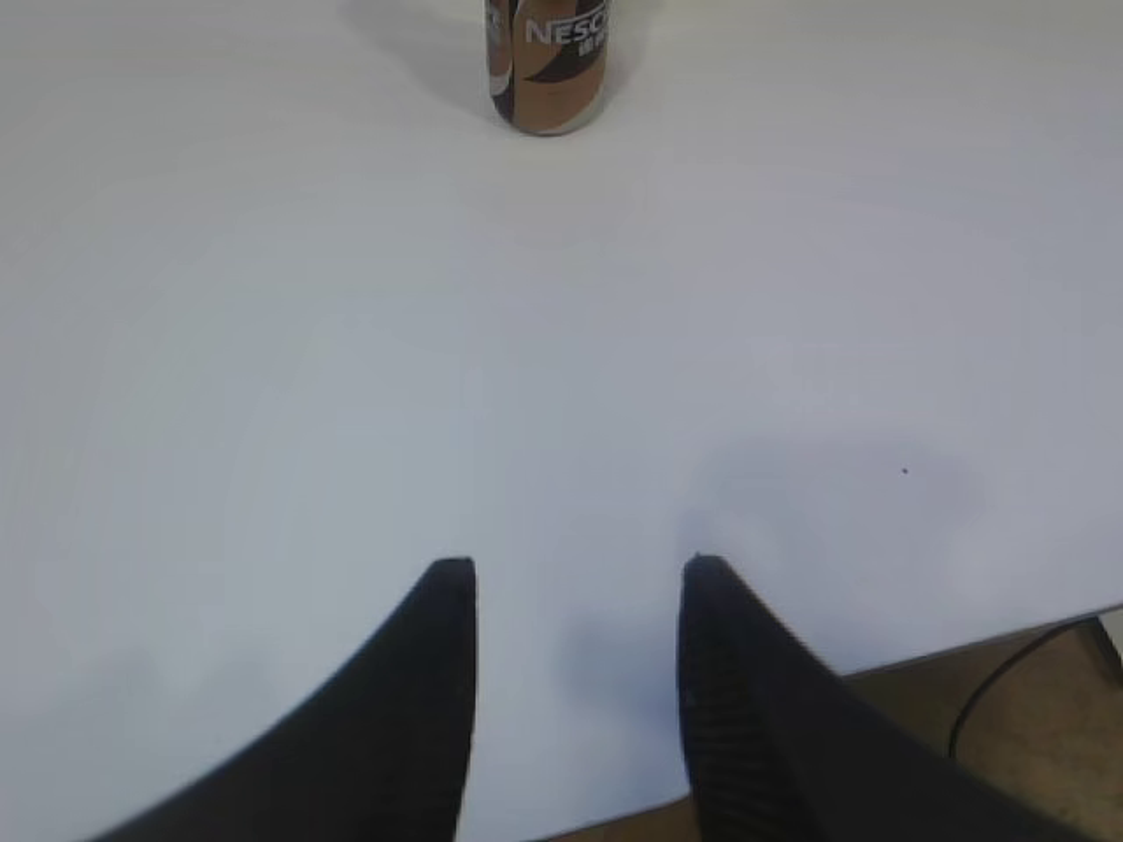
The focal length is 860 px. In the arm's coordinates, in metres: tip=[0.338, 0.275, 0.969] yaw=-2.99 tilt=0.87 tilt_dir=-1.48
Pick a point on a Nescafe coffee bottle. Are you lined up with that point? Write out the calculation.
Nescafe coffee bottle: at (544, 42)
Spot straight below the gripper: (530, 772)
Error right in the picture ≈ -0.003 m
Error up in the picture ≈ 0.306 m
Picture right, in the arm's axes = (cos(yaw), sin(yaw)) = (cos(-2.99), sin(-2.99)) = (-0.989, -0.151)
Picture up, in the arm's axes = (-sin(yaw), cos(yaw)) = (0.151, -0.989)
Move = error right * picture right + error up * picture up = -0.003 * (-0.989, -0.151) + 0.306 * (0.151, -0.989) = (0.049, -0.302) m
Goal = tip + move = (0.338, 0.275) + (0.049, -0.302) = (0.387, -0.027) m
Distance to move = sqrt(0.049^2 + (-0.302)^2) = 0.306 m
Lined up (within 0.02 m)? 0.306 >= 0.02, so no
